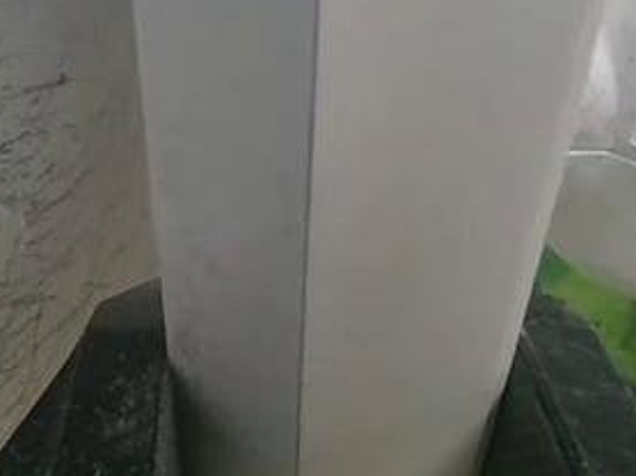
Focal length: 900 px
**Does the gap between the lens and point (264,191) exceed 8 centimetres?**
no

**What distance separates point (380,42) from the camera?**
5.6 centimetres

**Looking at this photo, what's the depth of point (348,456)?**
7.3 centimetres

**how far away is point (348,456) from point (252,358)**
1.2 centimetres

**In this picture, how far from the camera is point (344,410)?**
7.0 centimetres

